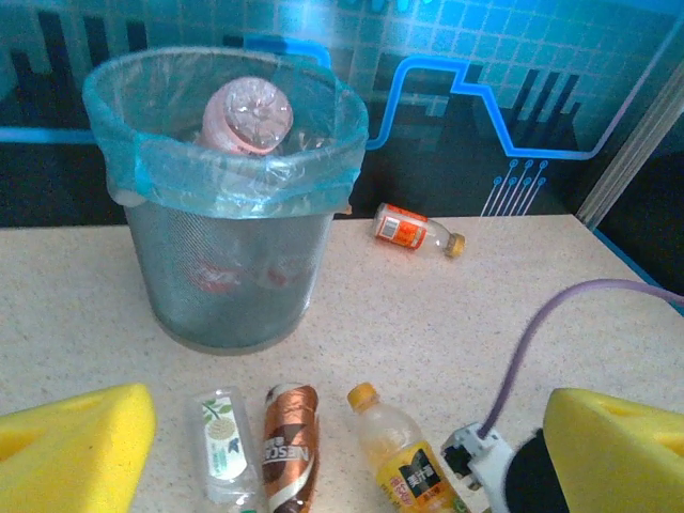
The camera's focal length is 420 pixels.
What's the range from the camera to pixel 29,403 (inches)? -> 16.7
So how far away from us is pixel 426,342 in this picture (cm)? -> 58.4
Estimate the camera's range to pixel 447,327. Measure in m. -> 0.613
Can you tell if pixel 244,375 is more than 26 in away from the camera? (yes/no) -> No.
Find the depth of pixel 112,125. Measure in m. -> 0.312
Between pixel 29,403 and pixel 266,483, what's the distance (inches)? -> 10.4
